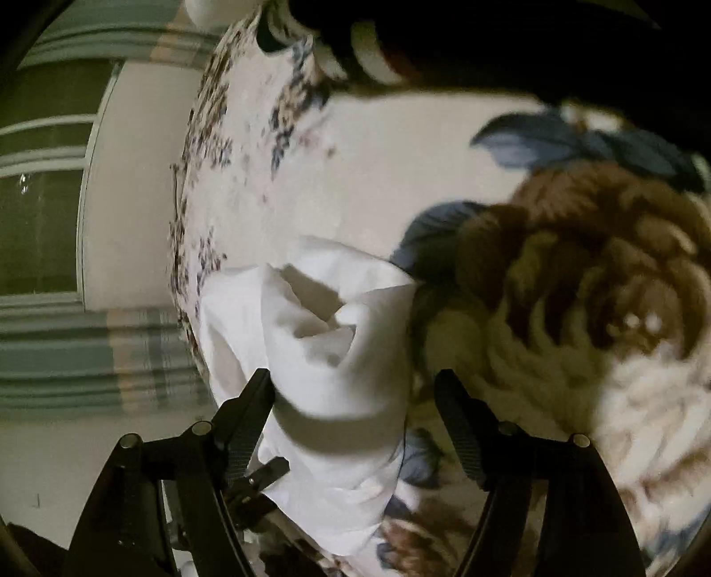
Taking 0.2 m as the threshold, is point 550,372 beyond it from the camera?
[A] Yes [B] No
[B]
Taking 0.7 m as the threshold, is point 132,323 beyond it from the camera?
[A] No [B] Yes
[B]
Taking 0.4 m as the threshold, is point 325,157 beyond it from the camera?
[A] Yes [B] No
[B]
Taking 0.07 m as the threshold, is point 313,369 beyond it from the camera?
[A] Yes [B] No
[A]
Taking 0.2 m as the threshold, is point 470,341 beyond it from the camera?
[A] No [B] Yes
[A]
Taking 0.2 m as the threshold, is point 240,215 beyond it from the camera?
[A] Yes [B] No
[A]
